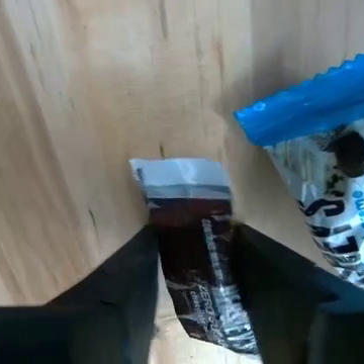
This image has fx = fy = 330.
Input: Fingertips to the blue-and-white candy located at (347, 192): how far, in cm?
Output: 4.9 centimetres
Input: How should the jaws travel relative to themselves to get to the dark brown candy located at (190, 228), in cm?
Output: left by 0.5 centimetres / up by 1.1 centimetres / back by 1.4 centimetres
